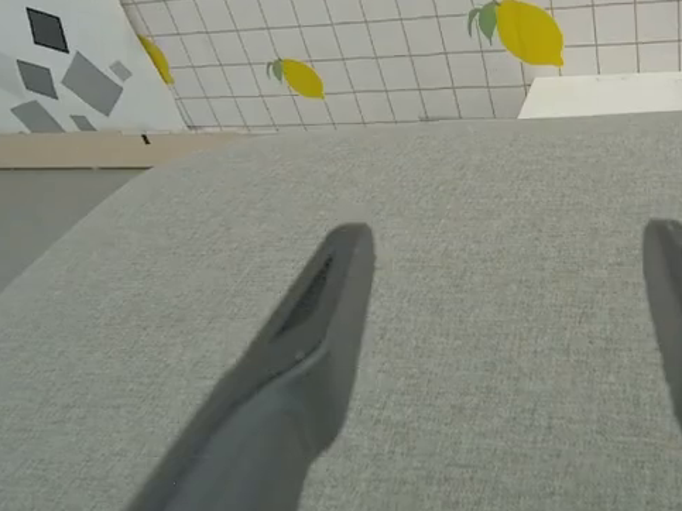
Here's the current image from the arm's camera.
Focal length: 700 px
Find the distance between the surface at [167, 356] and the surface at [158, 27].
Approximately 36 inches.
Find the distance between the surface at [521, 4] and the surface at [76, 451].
Approximately 29 inches.
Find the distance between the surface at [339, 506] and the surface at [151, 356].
Approximately 4 inches.
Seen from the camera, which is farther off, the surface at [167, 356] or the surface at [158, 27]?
The surface at [158, 27] is more distant.
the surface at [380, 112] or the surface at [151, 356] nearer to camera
That's the surface at [151, 356].
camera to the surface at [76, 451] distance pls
I'd estimate 10 inches.
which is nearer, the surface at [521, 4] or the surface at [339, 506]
The surface at [339, 506] is nearer the lens.
